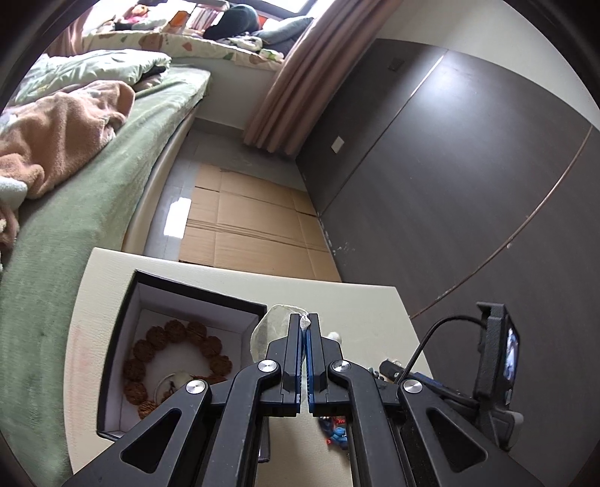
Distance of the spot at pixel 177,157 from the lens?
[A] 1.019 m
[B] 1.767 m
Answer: A
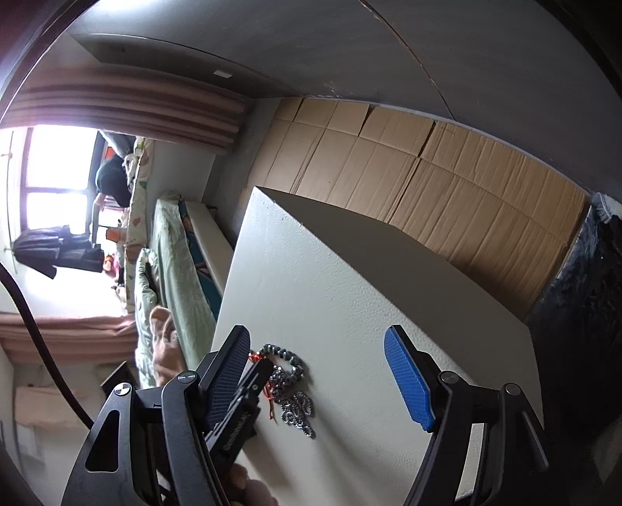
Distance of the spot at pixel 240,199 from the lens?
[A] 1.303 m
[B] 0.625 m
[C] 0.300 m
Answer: A
